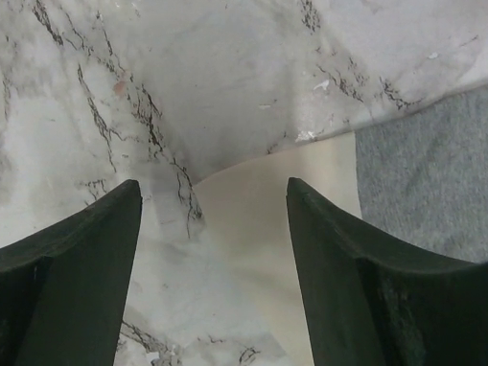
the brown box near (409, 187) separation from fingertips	not in this picture
